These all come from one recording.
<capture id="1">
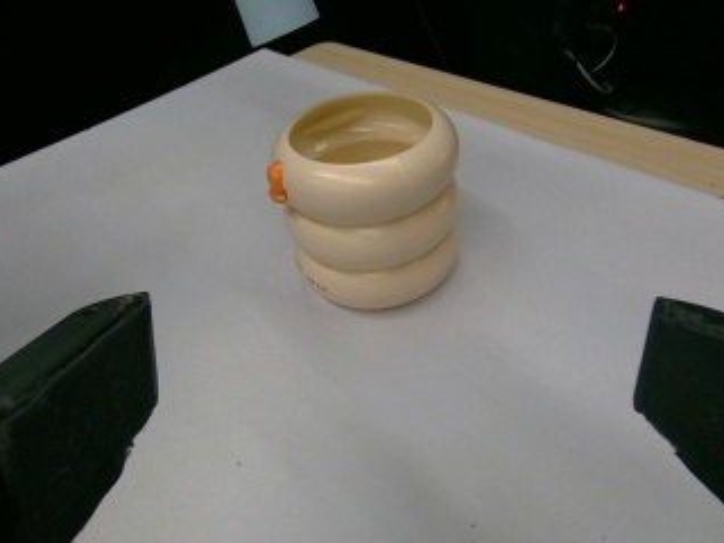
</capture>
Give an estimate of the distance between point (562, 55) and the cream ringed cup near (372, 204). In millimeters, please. 1448
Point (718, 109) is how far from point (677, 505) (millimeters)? 1530
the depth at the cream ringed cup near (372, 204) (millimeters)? 240
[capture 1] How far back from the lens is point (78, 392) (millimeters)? 65
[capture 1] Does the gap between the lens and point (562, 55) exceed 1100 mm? yes
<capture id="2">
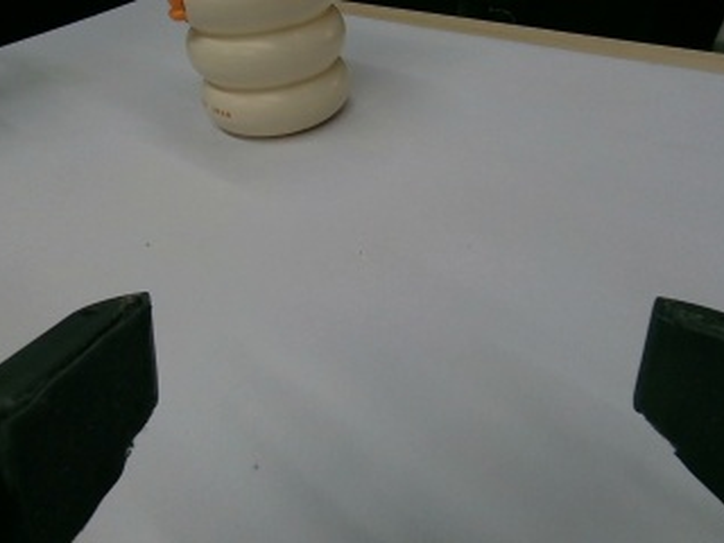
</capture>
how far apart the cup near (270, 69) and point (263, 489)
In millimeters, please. 233
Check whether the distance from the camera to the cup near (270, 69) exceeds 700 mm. no
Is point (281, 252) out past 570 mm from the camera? no
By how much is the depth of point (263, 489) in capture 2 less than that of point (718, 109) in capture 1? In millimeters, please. 1207
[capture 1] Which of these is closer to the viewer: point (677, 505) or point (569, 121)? point (677, 505)
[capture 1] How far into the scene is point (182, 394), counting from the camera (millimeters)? 274
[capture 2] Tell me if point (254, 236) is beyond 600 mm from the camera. no
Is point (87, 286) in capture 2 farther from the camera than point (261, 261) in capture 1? no
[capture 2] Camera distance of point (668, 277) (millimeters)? 210
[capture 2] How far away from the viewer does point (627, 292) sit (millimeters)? 206
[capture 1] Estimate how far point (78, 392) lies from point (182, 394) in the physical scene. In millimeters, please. 226
